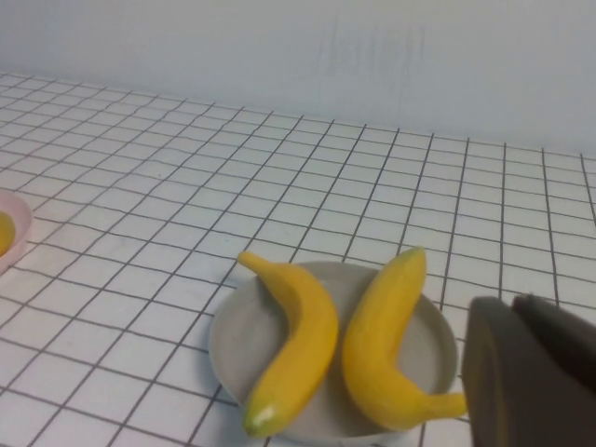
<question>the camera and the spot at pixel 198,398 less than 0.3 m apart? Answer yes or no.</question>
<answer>no</answer>
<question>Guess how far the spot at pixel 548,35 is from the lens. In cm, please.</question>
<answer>68.6</answer>
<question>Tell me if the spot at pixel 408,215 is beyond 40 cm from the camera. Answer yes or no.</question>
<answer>yes</answer>
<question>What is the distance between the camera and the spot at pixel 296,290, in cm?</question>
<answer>44.4</answer>
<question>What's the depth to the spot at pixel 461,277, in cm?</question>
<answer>53.6</answer>
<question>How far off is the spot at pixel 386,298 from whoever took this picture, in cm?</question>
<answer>43.1</answer>
